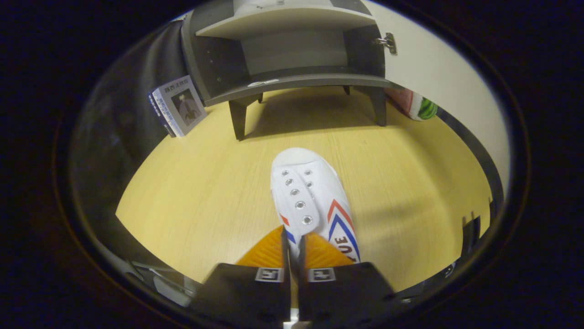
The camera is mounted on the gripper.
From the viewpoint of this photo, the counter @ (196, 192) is 229 millimeters away.
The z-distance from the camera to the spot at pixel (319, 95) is 414 millimeters.
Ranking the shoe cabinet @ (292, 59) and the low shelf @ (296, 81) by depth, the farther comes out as the shoe cabinet.
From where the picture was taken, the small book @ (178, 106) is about 342 millimeters away.
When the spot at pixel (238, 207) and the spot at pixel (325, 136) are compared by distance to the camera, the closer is the spot at pixel (238, 207).
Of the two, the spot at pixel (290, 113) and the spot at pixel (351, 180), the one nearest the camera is the spot at pixel (351, 180).
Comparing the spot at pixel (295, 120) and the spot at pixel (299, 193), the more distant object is the spot at pixel (295, 120).
